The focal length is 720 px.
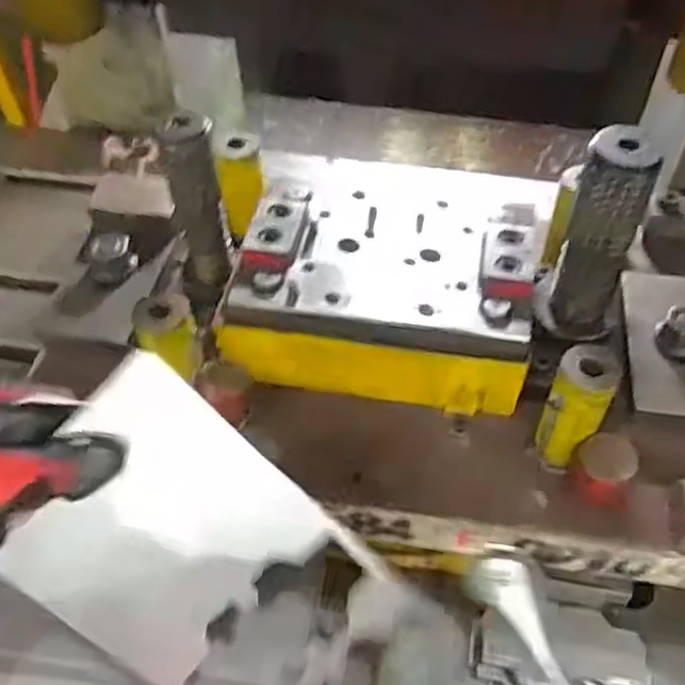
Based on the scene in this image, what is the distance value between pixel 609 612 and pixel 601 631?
19 mm

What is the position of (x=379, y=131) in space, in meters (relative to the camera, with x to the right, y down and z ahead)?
(0.073, -0.408, 1.414)

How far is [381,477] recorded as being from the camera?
0.549 m

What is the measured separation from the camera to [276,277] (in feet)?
1.795

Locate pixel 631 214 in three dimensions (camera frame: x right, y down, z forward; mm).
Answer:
(190, -84, 473)

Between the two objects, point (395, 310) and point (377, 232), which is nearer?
point (395, 310)

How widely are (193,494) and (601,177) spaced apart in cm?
32.3

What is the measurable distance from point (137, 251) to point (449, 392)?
31.3 cm

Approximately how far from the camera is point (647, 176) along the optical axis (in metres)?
0.459

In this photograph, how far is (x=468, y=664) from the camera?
54.6 cm

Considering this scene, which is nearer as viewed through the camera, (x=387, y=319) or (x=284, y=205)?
(x=387, y=319)

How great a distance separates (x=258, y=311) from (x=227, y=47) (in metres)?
0.815

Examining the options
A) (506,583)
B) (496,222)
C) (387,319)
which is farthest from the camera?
(496,222)

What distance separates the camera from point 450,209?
1.961ft

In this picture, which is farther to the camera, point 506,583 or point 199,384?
point 199,384

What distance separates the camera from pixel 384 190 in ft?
2.042

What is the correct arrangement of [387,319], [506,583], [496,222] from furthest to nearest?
[496,222]
[387,319]
[506,583]

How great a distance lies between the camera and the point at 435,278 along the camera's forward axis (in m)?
0.544

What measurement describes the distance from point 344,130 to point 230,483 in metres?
1.165

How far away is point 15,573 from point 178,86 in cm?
81.4

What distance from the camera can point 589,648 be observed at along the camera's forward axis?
540 millimetres

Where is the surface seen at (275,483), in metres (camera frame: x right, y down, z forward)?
(-0.034, 0.072, 0.367)

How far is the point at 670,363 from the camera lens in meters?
0.569
